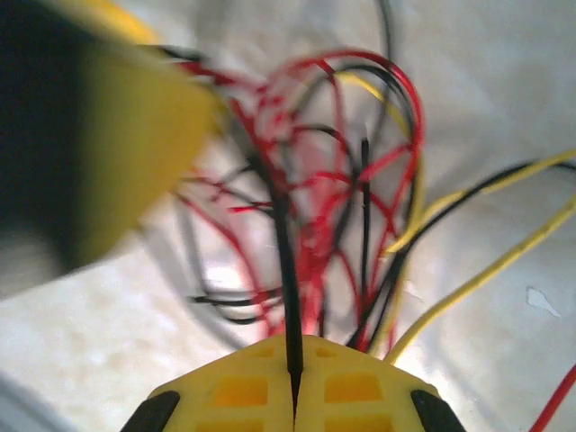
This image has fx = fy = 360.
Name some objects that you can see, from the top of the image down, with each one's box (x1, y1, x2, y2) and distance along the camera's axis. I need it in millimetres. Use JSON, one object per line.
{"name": "yellow wire", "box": [336, 72, 410, 136], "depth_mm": 161}
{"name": "yellow wire", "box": [368, 156, 425, 356], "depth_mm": 161}

